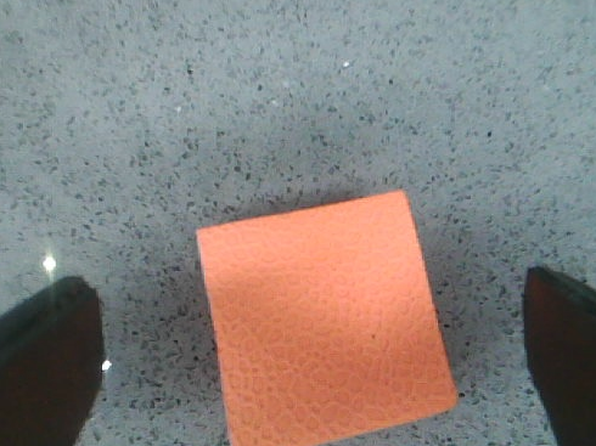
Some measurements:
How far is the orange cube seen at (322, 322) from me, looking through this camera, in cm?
15.6 cm.
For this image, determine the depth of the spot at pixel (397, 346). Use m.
0.156 m.
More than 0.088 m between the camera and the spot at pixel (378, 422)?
Yes.
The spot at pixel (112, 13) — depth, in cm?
24.3 cm.
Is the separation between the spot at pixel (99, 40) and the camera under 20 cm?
No.
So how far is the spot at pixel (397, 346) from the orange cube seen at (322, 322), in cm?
2.0 cm.
